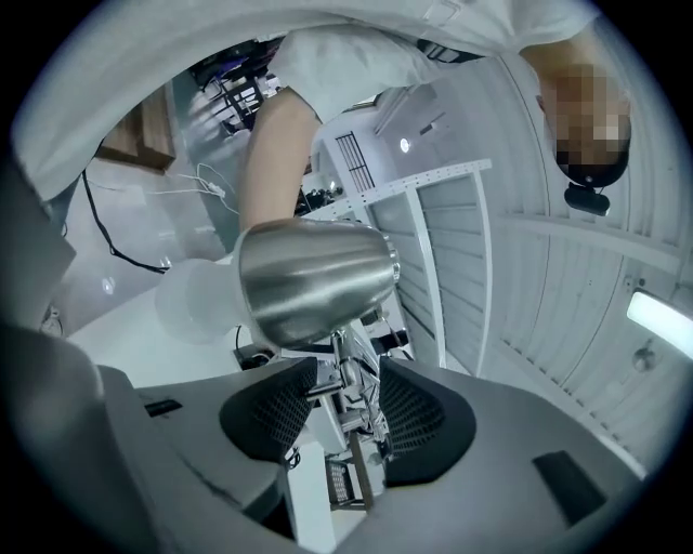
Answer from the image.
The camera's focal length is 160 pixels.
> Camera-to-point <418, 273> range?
85.9 cm.
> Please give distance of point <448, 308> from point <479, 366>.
62.4 cm.
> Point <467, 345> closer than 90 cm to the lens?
No.
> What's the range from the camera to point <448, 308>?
140.5 cm.
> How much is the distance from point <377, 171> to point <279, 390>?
743.2 cm.
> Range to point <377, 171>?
594.7 cm.
